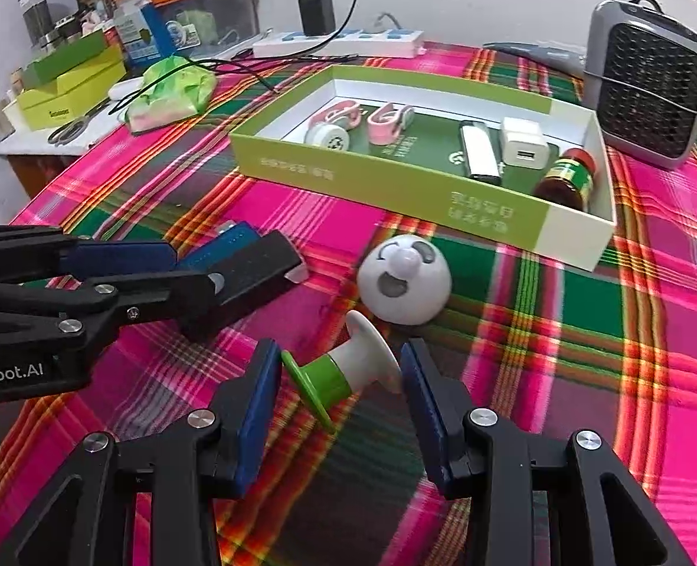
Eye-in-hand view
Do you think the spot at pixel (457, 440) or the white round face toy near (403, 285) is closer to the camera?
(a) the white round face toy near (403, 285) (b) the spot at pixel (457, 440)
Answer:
b
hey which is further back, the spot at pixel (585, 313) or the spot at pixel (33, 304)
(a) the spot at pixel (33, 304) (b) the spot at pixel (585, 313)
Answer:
b
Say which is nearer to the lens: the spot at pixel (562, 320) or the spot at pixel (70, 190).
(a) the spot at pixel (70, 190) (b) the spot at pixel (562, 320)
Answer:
b
